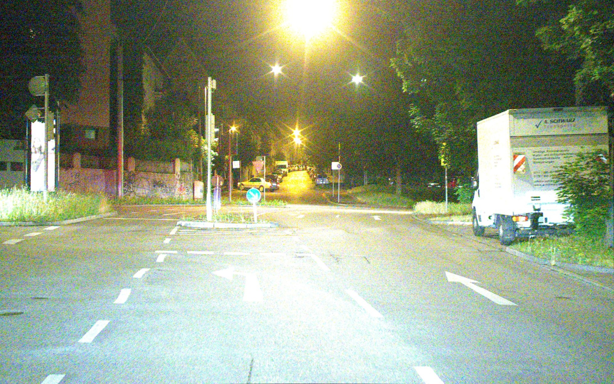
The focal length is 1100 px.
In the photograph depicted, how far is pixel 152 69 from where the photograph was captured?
256 feet

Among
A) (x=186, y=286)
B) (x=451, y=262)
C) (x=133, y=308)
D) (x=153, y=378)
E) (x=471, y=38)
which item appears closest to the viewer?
(x=153, y=378)

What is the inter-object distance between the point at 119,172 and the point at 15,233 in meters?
34.7

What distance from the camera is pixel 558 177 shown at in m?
23.6

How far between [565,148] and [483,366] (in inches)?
602

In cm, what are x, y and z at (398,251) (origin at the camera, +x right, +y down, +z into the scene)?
(194, 130, 2278)

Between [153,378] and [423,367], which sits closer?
[153,378]

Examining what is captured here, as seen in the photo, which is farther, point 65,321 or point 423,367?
point 65,321

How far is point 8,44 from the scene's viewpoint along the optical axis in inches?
1618

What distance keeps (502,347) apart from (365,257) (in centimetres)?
1111

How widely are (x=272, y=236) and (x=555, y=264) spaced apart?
9.26 meters

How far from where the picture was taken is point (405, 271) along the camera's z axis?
60.1ft

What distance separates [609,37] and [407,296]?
709cm

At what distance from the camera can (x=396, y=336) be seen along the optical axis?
10558mm

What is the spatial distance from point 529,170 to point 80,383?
17.0 m

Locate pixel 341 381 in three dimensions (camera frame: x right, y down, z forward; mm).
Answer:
(273, 1447, 8247)

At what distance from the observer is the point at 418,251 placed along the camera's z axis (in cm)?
2317

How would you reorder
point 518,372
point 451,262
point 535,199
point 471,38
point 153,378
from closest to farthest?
point 153,378 → point 518,372 → point 451,262 → point 535,199 → point 471,38

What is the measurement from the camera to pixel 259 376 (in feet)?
27.6

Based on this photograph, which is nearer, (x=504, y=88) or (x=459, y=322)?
(x=459, y=322)

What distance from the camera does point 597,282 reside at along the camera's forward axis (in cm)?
1661

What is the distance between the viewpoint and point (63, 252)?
20857mm

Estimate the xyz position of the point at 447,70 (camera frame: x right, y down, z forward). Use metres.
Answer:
(4.73, -3.86, 36.37)
